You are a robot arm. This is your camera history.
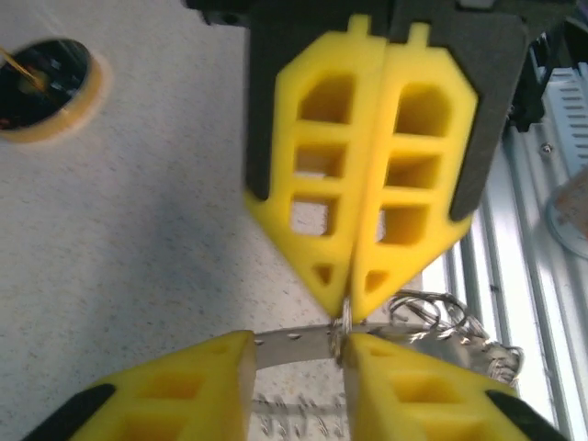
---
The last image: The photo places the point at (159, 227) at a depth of 35.7 centimeters.
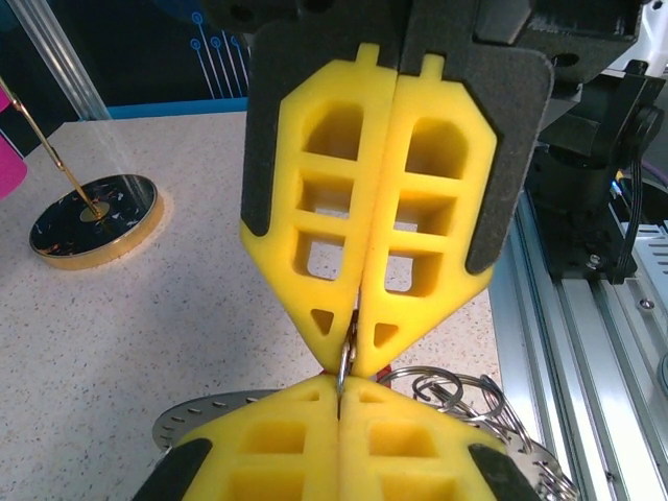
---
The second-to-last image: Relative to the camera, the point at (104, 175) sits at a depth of 39.3 centimeters.
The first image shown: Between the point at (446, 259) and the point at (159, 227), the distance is 27.2 centimeters.
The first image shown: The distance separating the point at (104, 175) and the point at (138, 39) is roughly 21.3 centimeters.
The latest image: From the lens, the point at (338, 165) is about 7.4 centimeters away.
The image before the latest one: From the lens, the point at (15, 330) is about 33.4 centimeters away.
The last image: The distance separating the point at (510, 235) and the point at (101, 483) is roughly 40.9 centimeters.
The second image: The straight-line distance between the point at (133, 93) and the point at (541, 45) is 84.0 centimeters.
